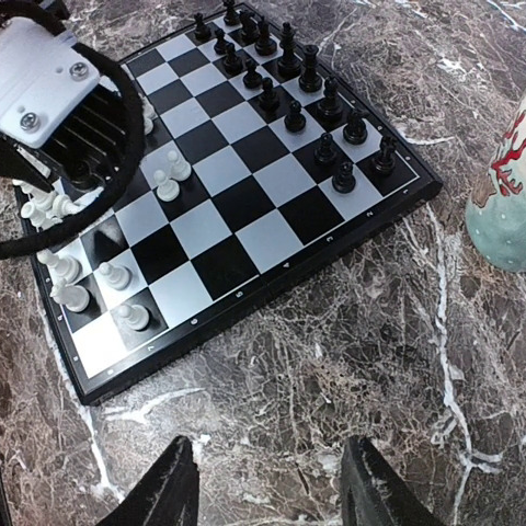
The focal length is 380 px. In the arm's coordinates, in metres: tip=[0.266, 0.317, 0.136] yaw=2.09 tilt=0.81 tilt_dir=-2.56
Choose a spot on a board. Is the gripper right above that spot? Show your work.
Board: pixel (258, 219)
Where the gripper would land: (283, 424)
Error right in the image ~ -0.014 m
Error up in the image ~ 0.127 m
Image right, in the arm's axes = (cos(yaw), sin(yaw)) = (cos(2.09), sin(2.09)) = (-0.496, 0.868)
Image up, in the arm's axes = (-sin(yaw), cos(yaw)) = (-0.868, -0.496)
Move = error right * image right + error up * image up = -0.014 * (-0.496, 0.868) + 0.127 * (-0.868, -0.496) = (-0.103, -0.075) m
Target = tip + move = (0.266, 0.317) + (-0.103, -0.075) = (0.163, 0.242) m
Distance to move = sqrt((-0.103)**2 + (-0.075)**2) = 0.127 m
Lined up (within 0.02 m)? 0.127 >= 0.02, so no
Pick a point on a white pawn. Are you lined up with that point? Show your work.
White pawn: pixel (167, 192)
Where the gripper would land: (283, 424)
Error right in the image ~ -0.075 m
Error up in the image ~ 0.147 m
Image right, in the arm's axes = (cos(yaw), sin(yaw)) = (cos(2.09), sin(2.09)) = (-0.496, 0.868)
Image up, in the arm's axes = (-sin(yaw), cos(yaw)) = (-0.868, -0.496)
Move = error right * image right + error up * image up = -0.075 * (-0.496, 0.868) + 0.147 * (-0.868, -0.496) = (-0.090, -0.138) m
Target = tip + move = (0.266, 0.317) + (-0.090, -0.138) = (0.176, 0.179) m
Distance to move = sqrt((-0.090)**2 + (-0.138)**2) = 0.165 m
Lined up (within 0.02 m)? 0.165 >= 0.02, so no
